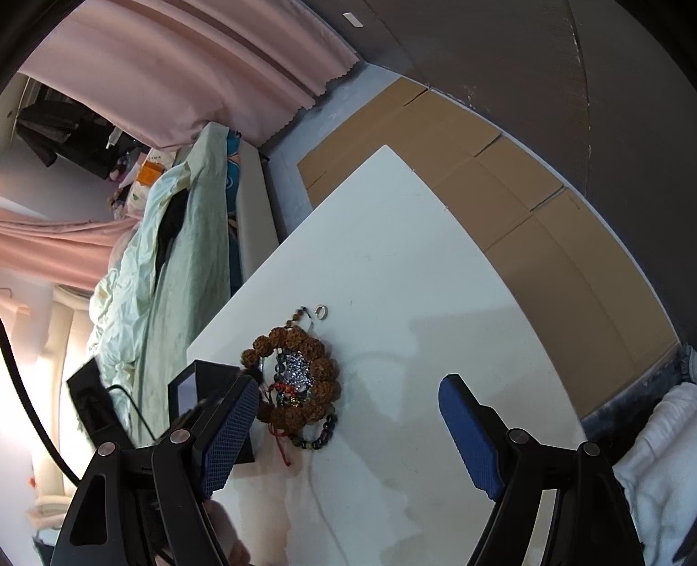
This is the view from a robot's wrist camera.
Operator: Need to know the nearer one: the spot at pixel (336, 159) or the spot at pixel (249, 323).
Robot: Closer: the spot at pixel (249, 323)
Operator: How distant is the spot at pixel (142, 193) from the spot at pixel (336, 159), in cm? Roughly is fine.
Robot: Around 134 cm, point to point.
Operator: Please report the distance between the lens and the spot at pixel (385, 114). (Unit: cm) Roughly is fine.
Robot: I'd say 100 cm.
Operator: Give me the difference in range between the spot at pixel (142, 193) and the spot at pixel (219, 494), the first being farther. (Unit: cm) Roughly is fine.
Robot: I'd say 116 cm.
Operator: Give me the range from the camera to the spot at pixel (350, 79). (Unit: cm) Roughly is fine.
Robot: 130 cm from the camera.
Operator: Is the spot at pixel (241, 423) nearer than 20 cm to the camera or not? Yes or no?
Robot: Yes
